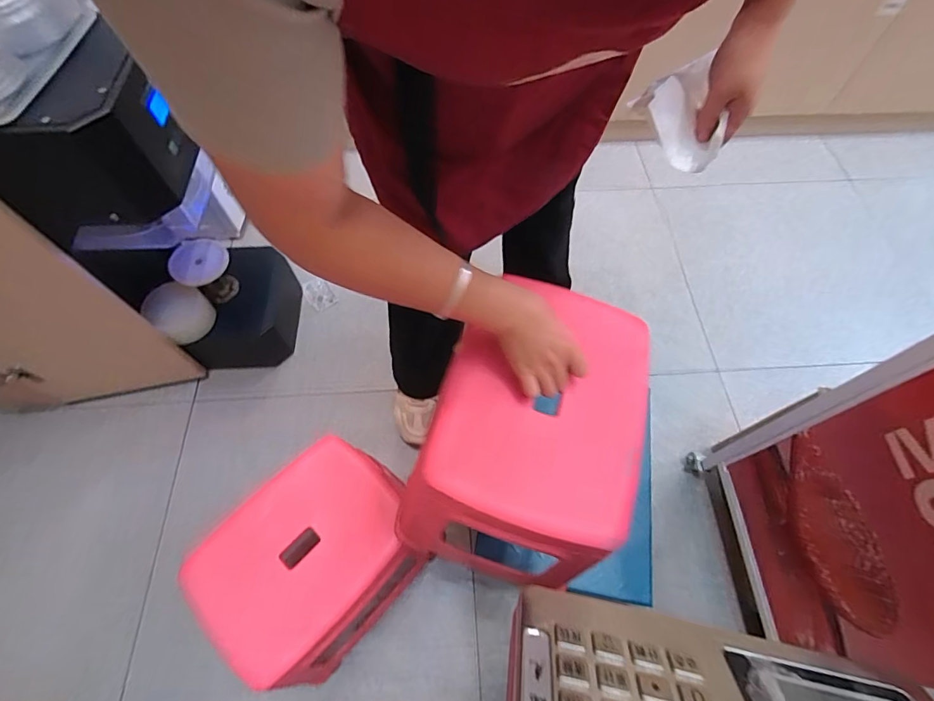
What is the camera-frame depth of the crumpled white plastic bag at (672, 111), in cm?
45.3
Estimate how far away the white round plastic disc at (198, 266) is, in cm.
87.0
